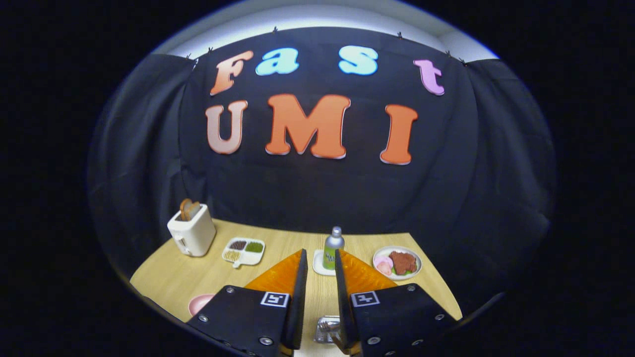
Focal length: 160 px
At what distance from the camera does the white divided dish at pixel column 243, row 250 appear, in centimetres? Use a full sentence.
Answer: From the lens, the white divided dish at pixel column 243, row 250 is about 53.1 cm away.
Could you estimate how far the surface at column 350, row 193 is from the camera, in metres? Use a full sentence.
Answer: The camera sees the surface at column 350, row 193 at a depth of 0.739 m.
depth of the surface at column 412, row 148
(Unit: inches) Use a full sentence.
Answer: Measured from the camera, the surface at column 412, row 148 is 24.9 in away.
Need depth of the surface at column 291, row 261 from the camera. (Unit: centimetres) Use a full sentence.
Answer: Relative to the camera, the surface at column 291, row 261 sits at a depth of 11.9 cm.
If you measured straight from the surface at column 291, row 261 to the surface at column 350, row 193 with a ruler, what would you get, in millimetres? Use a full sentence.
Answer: The vector from the surface at column 291, row 261 to the surface at column 350, row 193 has a length of 640 mm.
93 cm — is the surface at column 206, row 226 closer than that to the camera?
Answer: yes
